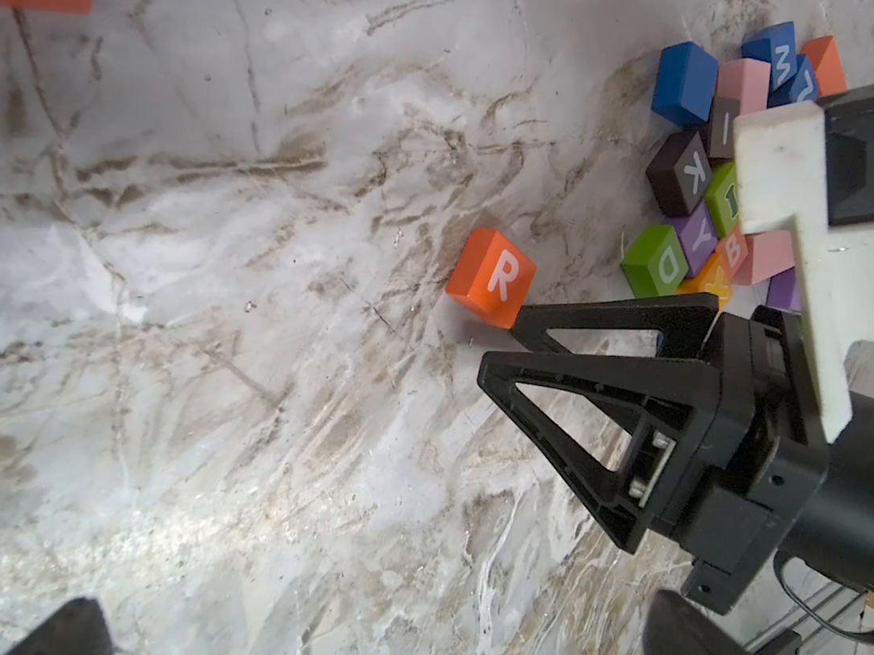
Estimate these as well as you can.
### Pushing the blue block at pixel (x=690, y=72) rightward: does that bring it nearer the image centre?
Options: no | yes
no

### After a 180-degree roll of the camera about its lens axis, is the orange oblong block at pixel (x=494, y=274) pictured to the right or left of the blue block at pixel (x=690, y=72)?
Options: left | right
right

